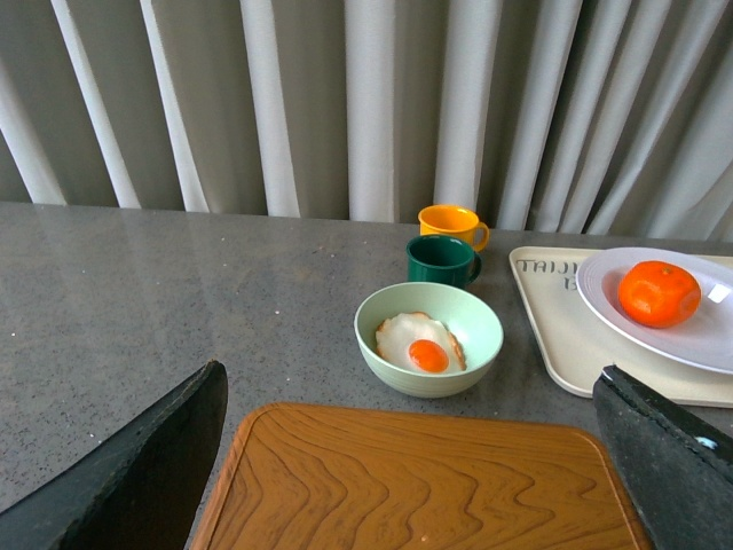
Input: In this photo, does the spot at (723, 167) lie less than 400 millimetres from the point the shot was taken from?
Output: nope
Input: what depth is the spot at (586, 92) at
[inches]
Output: It's roughly 21.9 inches from the lens.
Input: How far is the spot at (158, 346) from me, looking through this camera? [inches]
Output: Looks like 18.1 inches.
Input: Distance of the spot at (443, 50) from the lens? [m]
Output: It's roughly 0.577 metres from the lens.
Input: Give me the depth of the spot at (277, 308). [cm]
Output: The spot at (277, 308) sits about 51.5 centimetres away.
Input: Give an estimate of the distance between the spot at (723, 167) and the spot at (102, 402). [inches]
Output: About 30.2 inches apart.
